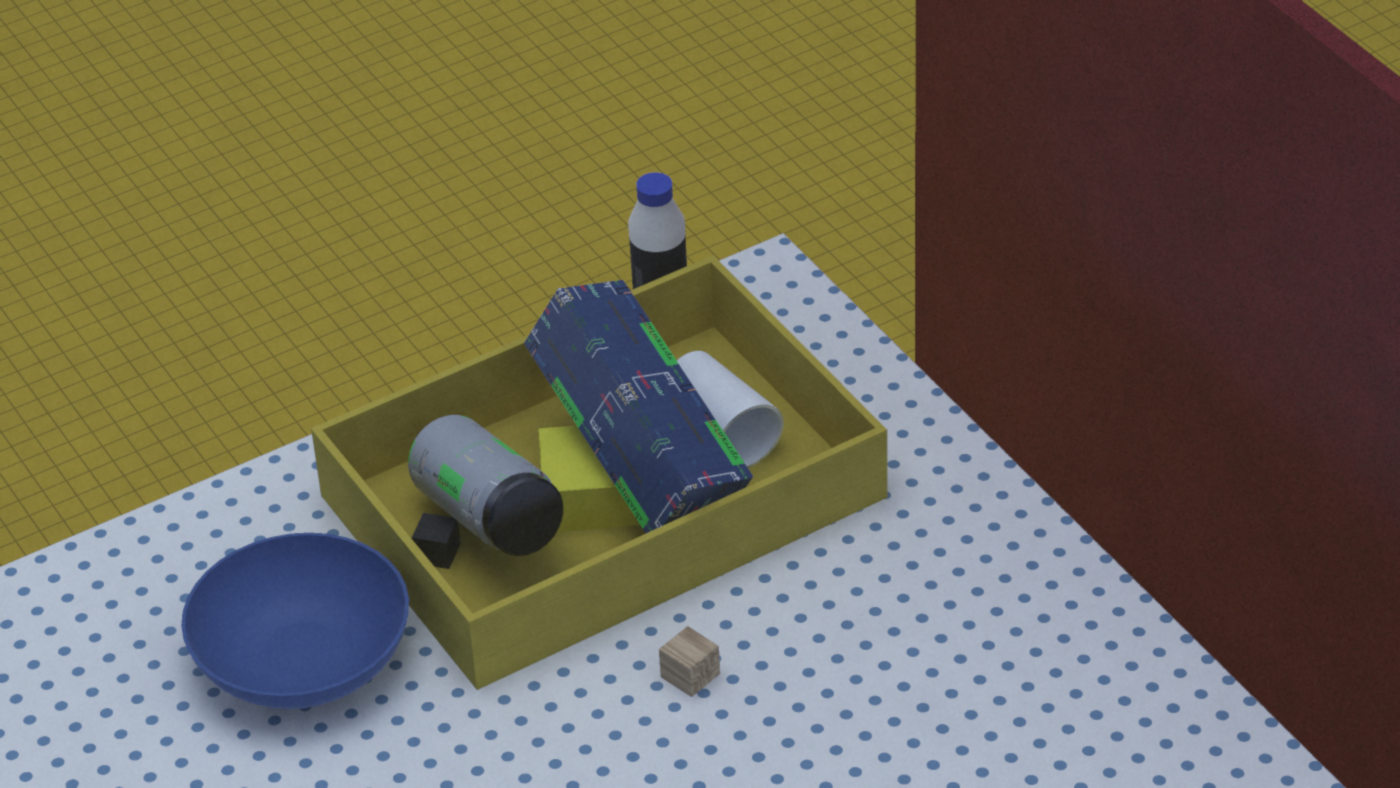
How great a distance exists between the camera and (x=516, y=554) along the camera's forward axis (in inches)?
111.06

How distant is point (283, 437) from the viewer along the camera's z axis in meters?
3.985

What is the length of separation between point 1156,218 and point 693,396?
0.397 m

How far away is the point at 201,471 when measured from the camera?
3.950 metres

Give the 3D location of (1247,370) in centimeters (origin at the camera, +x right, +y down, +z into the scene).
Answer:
(43.3, -1.9, 287.5)

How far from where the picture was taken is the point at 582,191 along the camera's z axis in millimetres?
4282

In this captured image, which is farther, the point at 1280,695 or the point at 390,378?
the point at 390,378

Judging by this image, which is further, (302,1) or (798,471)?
(302,1)

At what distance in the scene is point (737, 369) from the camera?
3.051 m

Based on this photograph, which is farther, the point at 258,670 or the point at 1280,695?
the point at 1280,695

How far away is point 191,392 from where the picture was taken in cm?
404.6

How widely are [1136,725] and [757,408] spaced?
435 mm

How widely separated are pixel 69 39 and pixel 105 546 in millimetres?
1741

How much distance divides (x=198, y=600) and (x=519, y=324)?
1.327m

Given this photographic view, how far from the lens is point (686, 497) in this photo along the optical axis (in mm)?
2813

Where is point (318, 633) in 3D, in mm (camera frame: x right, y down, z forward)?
(-298, 187, 2840)

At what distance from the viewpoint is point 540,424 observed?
3.010 meters
